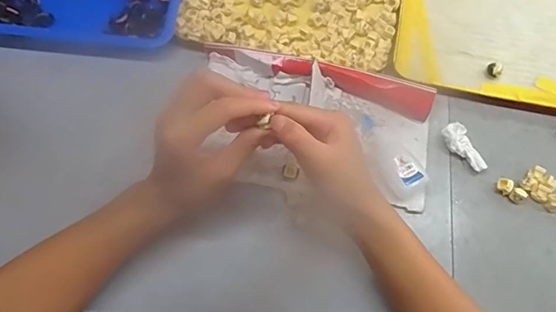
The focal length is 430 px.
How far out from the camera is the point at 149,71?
1.491ft

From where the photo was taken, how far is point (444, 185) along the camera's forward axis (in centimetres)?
40.8

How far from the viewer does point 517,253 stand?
0.387 metres

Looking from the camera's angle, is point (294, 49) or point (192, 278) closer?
point (192, 278)

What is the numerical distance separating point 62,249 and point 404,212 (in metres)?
0.288

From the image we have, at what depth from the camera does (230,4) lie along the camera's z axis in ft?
1.549

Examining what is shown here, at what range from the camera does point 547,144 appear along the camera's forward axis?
0.414 meters

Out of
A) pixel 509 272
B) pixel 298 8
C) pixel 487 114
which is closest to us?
pixel 509 272

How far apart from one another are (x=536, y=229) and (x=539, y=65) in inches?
7.15

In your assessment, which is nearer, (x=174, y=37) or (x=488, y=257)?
(x=488, y=257)

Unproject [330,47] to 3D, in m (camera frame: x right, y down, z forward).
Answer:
(0.057, -0.116, 0.451)

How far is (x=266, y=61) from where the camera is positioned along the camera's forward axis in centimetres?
43.1

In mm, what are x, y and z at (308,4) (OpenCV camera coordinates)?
(36, -169, 476)

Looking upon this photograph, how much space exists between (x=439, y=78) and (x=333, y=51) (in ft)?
0.388

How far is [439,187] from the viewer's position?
0.408 metres

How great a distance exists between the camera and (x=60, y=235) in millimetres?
359

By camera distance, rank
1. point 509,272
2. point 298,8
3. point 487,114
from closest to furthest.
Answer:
point 509,272 → point 487,114 → point 298,8

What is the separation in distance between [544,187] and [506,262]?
8.3cm

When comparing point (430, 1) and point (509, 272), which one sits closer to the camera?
point (509, 272)

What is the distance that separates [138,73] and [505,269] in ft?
1.339

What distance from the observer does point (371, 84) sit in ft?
1.378

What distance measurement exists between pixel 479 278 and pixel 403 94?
18.9cm

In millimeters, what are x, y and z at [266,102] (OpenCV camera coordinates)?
(-7, -41, 329)
